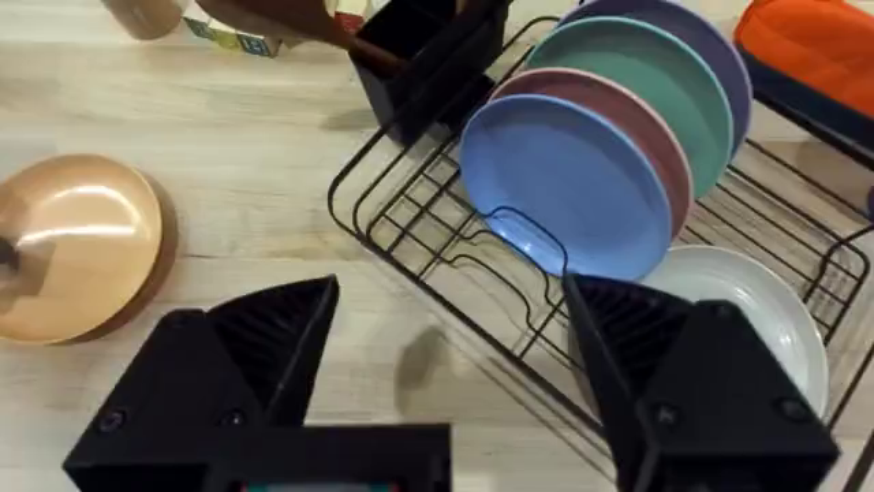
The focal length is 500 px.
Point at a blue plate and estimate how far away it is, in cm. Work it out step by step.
Position in the image: (553, 164)
Endpoints: (474, 118), (660, 259)
Apparent size = sqrt((660 - 474)**2 + (259 - 118)**2) = 233 px
Actual size ~ 17.2 cm
Depth = focal length * actual size / apparent size = 500 * 17.2 / 233 = 36.9 cm
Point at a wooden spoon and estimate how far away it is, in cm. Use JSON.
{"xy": [283, 19], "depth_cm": 32.8}
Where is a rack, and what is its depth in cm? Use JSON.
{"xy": [399, 204], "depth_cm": 47.6}
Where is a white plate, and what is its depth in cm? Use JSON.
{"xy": [702, 272], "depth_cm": 42.9}
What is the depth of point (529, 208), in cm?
43.0
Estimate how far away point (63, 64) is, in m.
0.53
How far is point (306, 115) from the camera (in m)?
0.51
